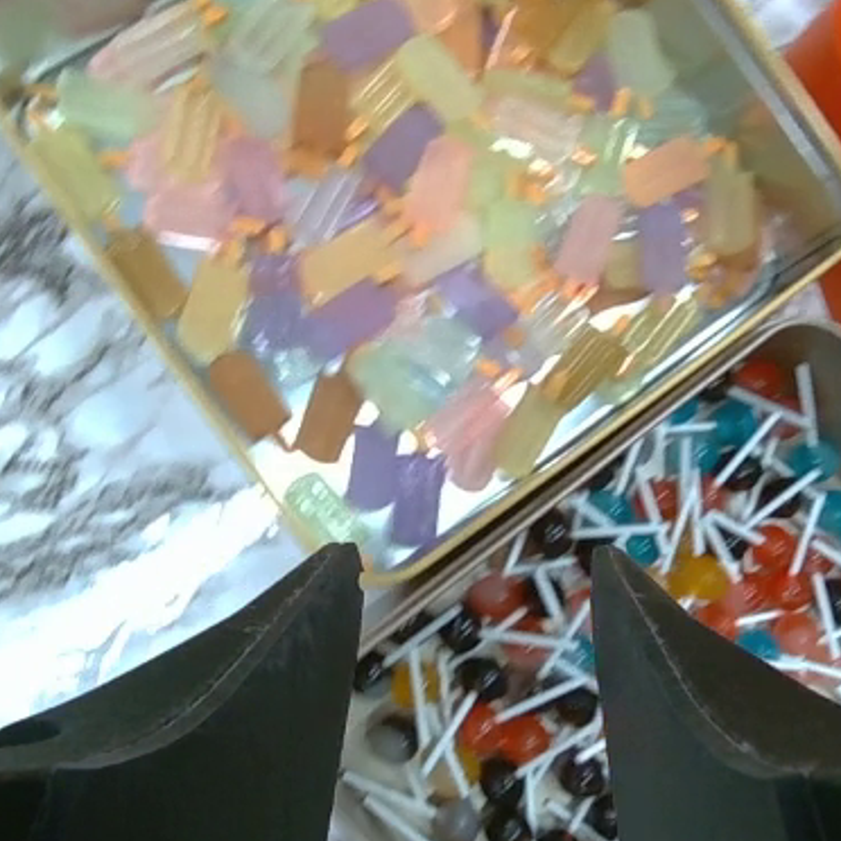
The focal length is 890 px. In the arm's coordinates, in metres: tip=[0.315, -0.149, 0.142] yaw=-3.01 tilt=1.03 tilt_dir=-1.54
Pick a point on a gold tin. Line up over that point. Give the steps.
Gold tin: pixel (39, 3)
Spot straight below the gripper: (431, 573)
Gap right in the image ≈ -0.104 m
Gap up in the image ≈ 0.149 m
Image right, in the arm's axes = (cos(yaw), sin(yaw)) = (cos(-3.01), sin(-3.01)) = (-0.991, -0.131)
Image up, in the arm's axes = (-sin(yaw), cos(yaw)) = (0.131, -0.991)
Move = gap right × image right + gap up × image up = -0.104 × (-0.991, -0.131) + 0.149 × (0.131, -0.991) = (0.123, -0.134) m
Goal = tip + move = (0.315, -0.149) + (0.123, -0.134) = (0.438, -0.283) m
Distance to move = √(0.123² + (-0.134)²) = 0.182 m
Lined up before moving (within 0.02 m)? 0.182 ≥ 0.02, so no
